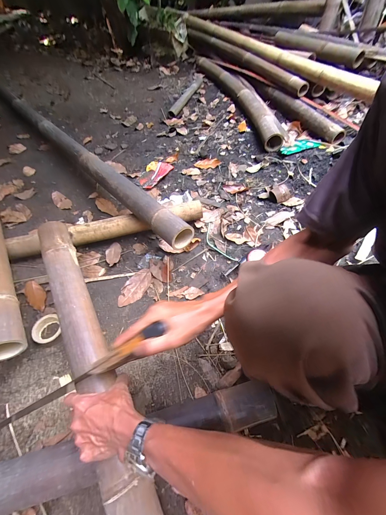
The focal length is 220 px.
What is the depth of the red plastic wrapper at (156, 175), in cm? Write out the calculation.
Edges: (143, 188), (169, 163)
Real size ≈ 15.5 cm
Apparent size = sqrt((169 - 143)^2 + (188 - 163)^2) = 36 px
Depth = focal length * real size / apparent size = 220 * 15.5 / 36 = 94.7 cm
